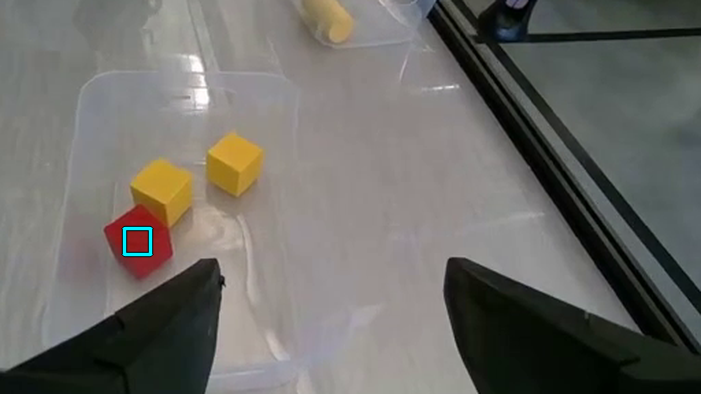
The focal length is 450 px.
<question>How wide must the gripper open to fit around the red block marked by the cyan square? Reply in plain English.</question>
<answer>Around 3.4 cm across.</answer>
